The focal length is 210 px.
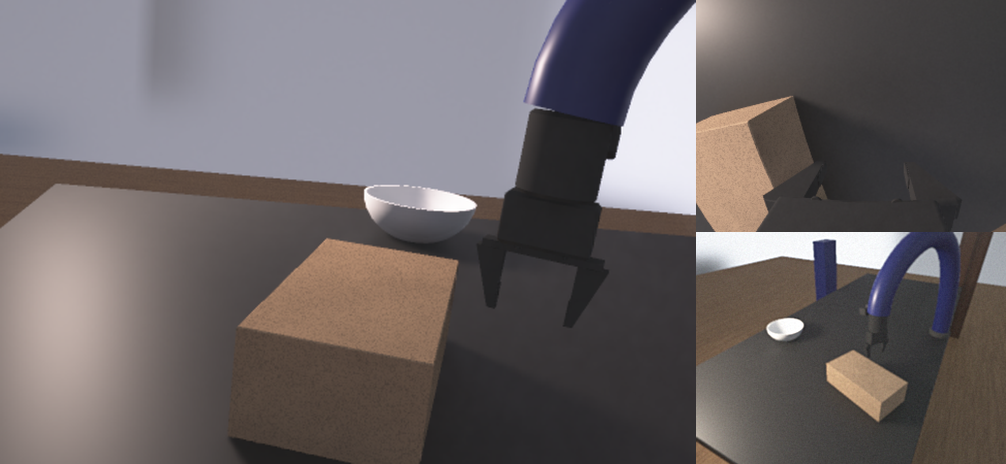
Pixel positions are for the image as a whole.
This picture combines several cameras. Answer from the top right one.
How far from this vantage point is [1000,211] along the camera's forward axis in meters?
0.188

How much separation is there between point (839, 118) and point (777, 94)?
2.42 inches

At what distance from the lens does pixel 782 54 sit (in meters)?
0.171

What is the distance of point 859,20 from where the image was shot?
0.501 ft

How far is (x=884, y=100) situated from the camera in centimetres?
16.9

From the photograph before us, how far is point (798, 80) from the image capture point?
17.6 cm

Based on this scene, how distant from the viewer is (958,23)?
0.460ft

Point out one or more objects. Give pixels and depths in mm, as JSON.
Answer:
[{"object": "box", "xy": [740, 165], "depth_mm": 126}]

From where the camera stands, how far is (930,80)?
6.24 inches

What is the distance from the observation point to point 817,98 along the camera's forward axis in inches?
6.99

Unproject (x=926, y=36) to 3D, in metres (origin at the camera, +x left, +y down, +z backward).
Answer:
(-0.059, -0.063, -0.148)

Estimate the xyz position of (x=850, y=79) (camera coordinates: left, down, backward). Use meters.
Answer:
(0.001, -0.030, -0.168)
